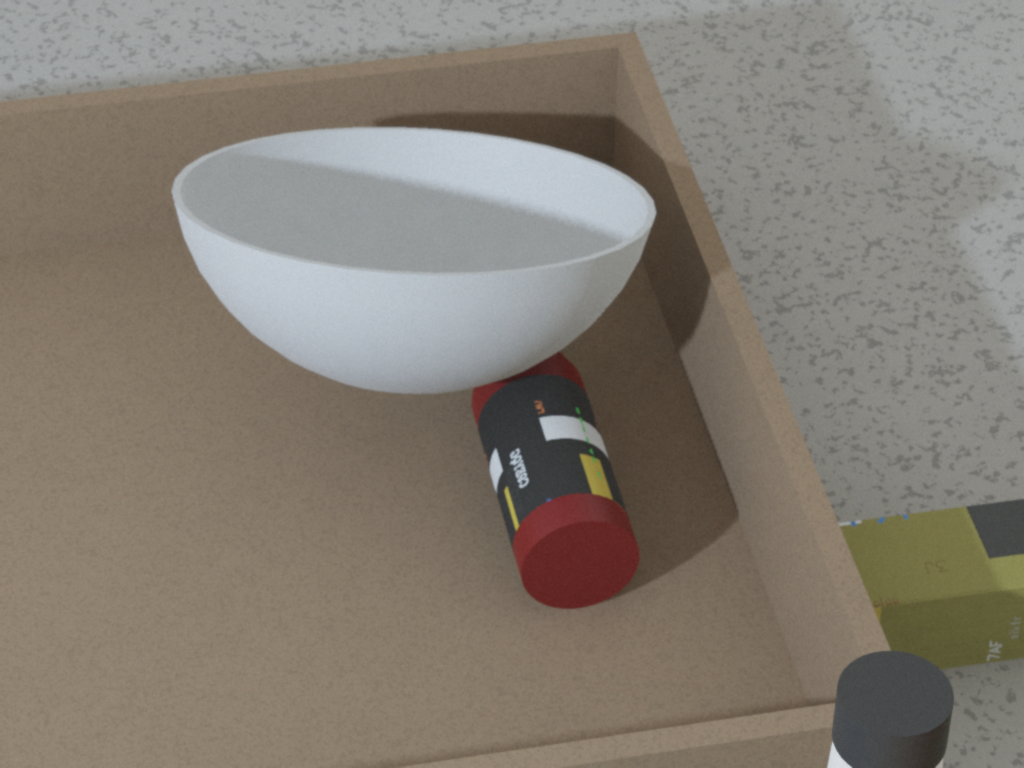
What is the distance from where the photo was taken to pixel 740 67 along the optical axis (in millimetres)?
1366

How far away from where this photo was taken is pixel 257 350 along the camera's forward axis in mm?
1206

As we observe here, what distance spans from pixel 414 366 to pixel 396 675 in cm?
11.3

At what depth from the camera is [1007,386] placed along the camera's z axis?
1.20m

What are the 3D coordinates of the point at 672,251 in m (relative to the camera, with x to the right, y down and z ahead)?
(0.065, -0.054, 1.191)

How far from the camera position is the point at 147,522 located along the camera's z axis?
1129 millimetres

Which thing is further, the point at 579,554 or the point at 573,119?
the point at 573,119

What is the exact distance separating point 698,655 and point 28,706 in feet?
0.80

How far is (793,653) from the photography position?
1.07 metres

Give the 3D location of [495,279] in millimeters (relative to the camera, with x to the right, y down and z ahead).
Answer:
(-6, -37, 1032)

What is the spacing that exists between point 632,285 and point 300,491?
185 mm

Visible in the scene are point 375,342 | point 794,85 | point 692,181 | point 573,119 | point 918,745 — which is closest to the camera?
point 918,745

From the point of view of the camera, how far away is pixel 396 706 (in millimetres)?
1058

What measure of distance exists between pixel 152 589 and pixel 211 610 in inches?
1.00

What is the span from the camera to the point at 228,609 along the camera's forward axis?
1.09 meters

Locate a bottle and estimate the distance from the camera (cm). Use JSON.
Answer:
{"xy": [555, 485], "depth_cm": 108.2}

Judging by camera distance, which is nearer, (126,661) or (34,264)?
(126,661)

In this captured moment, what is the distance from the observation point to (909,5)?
1.41 meters
